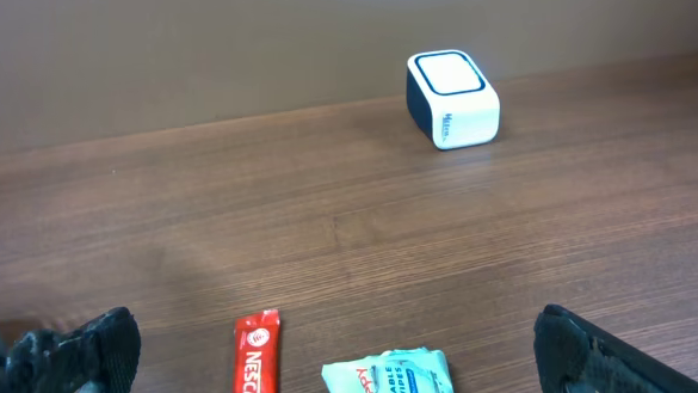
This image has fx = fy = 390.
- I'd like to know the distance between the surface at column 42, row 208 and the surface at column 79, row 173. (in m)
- Close to 0.072 meters.
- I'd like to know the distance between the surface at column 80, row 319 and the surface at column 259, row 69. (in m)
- Close to 0.395 meters.
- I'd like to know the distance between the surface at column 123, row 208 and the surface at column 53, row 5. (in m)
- Close to 0.277 meters.
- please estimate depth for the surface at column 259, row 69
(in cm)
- Somewhere near 56.4 centimeters.
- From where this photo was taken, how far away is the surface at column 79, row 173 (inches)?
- I'd say 19.1 inches.
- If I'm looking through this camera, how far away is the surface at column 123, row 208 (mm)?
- It's roughly 421 millimeters from the lens.
